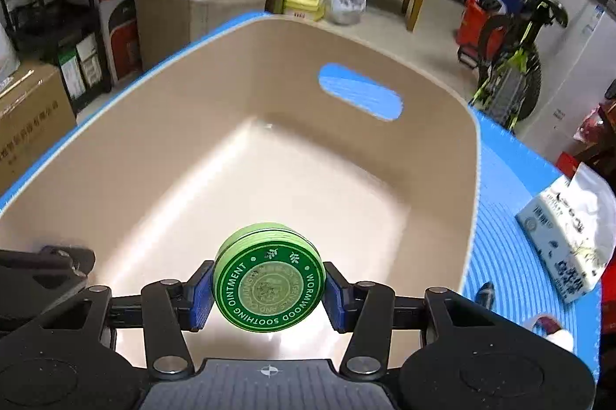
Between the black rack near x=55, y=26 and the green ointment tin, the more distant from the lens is the black rack.
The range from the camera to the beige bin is 0.313 m.
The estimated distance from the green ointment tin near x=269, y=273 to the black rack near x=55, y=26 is 1.016 m.
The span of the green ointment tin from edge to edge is 0.042 m.
